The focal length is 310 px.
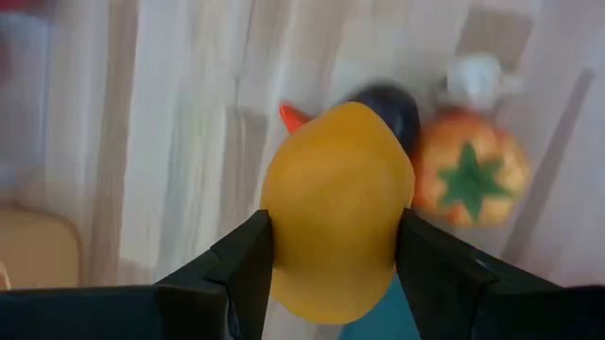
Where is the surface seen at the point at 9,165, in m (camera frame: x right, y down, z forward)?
(-0.305, -0.008, 0.313)

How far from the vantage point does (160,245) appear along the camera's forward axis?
310mm

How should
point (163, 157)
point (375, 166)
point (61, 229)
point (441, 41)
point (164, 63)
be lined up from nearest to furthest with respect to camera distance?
point (375, 166) → point (441, 41) → point (164, 63) → point (163, 157) → point (61, 229)

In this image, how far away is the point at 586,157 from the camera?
234 mm

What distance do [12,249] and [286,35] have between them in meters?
0.293

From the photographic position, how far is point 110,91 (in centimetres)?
28.0

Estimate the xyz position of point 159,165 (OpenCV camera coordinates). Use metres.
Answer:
(-0.139, -0.007, 0.290)

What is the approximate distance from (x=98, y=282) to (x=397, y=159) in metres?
0.369

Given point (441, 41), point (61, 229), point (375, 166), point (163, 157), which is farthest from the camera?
point (61, 229)

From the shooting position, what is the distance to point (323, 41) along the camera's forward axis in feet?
0.801

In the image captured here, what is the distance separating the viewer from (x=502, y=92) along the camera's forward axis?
0.763 ft

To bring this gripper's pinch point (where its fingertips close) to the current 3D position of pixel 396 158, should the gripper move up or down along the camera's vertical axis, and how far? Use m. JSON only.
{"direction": "up", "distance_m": 0.024}

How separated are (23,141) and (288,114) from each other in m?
0.277

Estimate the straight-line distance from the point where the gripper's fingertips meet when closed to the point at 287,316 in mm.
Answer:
237

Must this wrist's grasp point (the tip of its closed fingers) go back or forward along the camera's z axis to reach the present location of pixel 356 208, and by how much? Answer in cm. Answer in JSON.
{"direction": "back", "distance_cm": 1.8}

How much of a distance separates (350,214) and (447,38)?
203 millimetres

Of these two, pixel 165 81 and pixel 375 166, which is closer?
pixel 375 166

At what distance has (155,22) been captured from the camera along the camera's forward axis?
0.260 metres

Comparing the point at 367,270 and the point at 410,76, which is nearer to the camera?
the point at 367,270

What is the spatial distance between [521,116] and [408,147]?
108mm

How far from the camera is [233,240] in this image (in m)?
0.080

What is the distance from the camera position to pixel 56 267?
29.4 centimetres

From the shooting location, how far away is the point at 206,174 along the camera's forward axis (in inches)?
11.22

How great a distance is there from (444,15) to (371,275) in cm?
21.5

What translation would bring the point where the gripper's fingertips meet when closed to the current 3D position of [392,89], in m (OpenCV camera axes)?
(0.047, -0.074, 0.090)

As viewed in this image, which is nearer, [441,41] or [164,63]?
[441,41]

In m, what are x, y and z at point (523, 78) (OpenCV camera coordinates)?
(0.164, -0.071, 0.229)
